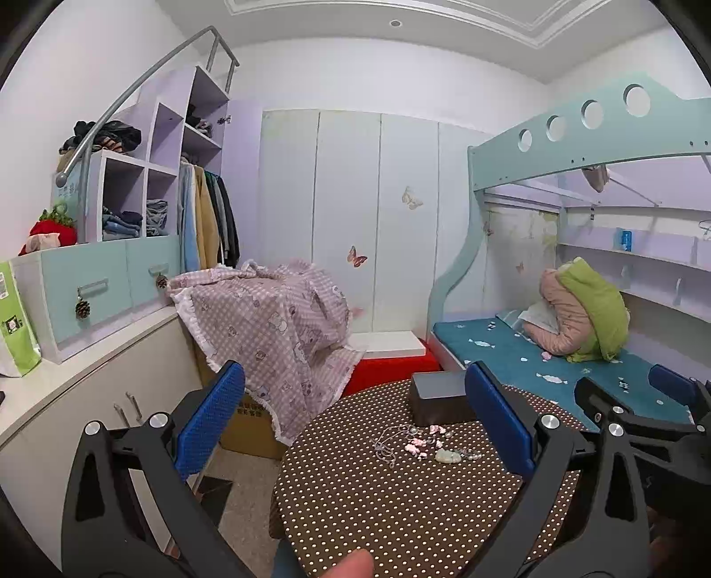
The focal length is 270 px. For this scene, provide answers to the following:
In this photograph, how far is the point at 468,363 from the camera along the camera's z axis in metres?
1.243

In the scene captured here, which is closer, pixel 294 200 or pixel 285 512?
pixel 285 512

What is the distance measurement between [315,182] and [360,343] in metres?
1.015

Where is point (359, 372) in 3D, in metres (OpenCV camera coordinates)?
(0.021, 0.474, 1.444)

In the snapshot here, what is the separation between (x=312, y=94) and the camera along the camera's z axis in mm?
1451

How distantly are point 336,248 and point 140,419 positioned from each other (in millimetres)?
1390

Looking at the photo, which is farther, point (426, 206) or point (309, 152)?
point (426, 206)

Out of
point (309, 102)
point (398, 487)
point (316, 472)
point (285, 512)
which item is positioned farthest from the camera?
point (309, 102)

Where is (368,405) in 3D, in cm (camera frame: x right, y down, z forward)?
(2.5, 24.4, 52.0)

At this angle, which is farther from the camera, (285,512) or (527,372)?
(527,372)

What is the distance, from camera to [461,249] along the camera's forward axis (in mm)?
1719

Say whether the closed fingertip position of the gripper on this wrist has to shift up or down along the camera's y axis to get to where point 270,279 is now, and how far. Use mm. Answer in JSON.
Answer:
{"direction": "up", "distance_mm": 63}

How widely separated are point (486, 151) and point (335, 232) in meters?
1.074

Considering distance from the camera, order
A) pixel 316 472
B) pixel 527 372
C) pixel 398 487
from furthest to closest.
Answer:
1. pixel 527 372
2. pixel 316 472
3. pixel 398 487

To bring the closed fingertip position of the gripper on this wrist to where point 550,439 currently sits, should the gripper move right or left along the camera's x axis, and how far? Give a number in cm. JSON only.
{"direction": "right", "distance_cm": 5.6}

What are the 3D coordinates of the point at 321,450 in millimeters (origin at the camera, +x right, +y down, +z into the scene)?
(-56, 270, 387)

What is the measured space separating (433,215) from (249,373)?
4.594 feet

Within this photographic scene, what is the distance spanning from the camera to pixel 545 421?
0.062m

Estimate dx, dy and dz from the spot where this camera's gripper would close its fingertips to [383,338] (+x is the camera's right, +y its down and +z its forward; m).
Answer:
(0.172, 0.293, 1.553)

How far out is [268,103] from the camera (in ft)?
4.700

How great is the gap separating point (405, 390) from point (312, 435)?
24.4cm

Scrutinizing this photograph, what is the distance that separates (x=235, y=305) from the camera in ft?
3.044

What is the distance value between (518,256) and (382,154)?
3.984 feet

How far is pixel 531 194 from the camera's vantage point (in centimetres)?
163.4

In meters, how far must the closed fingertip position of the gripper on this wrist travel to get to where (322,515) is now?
0.291

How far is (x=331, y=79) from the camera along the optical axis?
1.437m

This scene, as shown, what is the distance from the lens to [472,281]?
5.785ft
